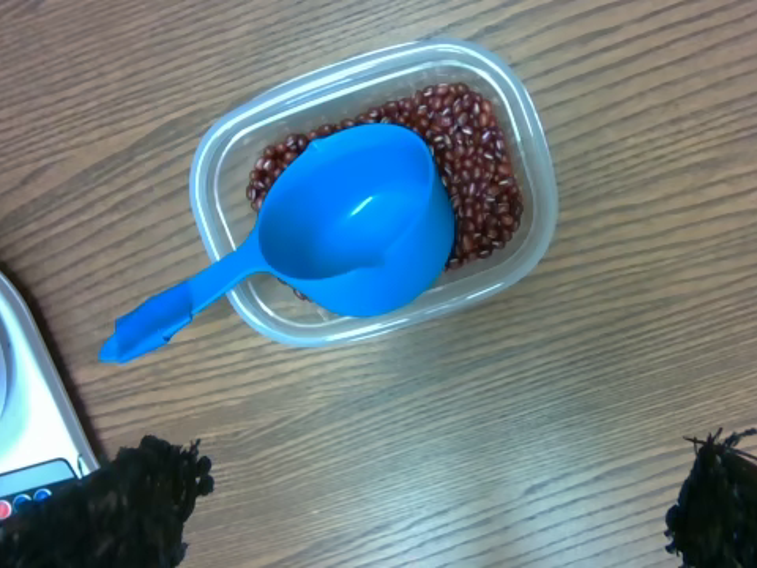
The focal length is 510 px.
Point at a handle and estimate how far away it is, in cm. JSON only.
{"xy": [149, 325], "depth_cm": 22.4}
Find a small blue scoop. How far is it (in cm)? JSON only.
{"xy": [350, 237], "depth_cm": 26.7}
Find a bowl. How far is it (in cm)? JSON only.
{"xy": [330, 93], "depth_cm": 23.0}
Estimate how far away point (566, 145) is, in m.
0.293
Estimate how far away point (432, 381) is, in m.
0.321
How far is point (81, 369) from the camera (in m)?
0.323
